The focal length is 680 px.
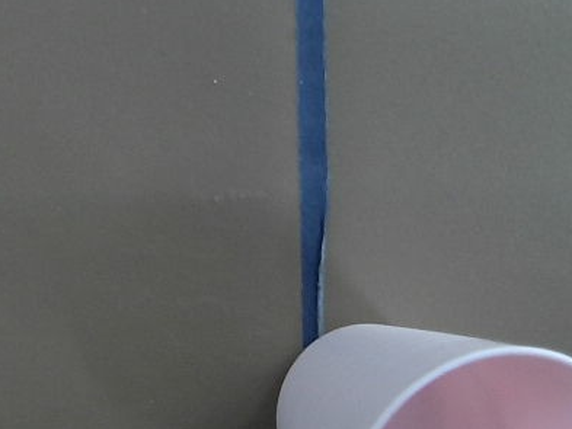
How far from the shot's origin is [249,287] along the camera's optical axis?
8.78 inches

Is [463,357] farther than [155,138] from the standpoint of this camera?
No

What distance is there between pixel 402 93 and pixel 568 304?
98 millimetres

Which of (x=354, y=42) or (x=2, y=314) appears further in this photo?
(x=354, y=42)

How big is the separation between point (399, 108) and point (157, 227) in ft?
0.302

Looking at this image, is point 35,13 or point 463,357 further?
point 35,13

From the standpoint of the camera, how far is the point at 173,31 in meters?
0.214

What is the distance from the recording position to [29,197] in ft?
0.668

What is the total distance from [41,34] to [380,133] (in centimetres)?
11.6

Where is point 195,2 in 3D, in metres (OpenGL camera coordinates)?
(-0.029, 0.069, -0.216)

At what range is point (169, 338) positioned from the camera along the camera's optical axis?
216mm

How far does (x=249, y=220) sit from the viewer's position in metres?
0.222

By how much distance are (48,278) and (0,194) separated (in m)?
0.030

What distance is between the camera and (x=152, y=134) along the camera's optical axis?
0.213 m

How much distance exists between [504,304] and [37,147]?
0.168 meters

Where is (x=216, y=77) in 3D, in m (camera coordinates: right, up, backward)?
(-0.023, 0.045, -0.218)

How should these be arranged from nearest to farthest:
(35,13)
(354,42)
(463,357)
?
(463,357) → (35,13) → (354,42)

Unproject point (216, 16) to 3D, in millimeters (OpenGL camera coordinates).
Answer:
(-23, 65, -217)

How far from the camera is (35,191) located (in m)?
0.204

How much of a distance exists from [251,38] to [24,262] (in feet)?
0.335

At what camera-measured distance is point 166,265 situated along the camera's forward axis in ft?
0.707

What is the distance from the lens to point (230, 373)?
8.74 inches

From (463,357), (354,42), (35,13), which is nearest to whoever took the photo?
(463,357)
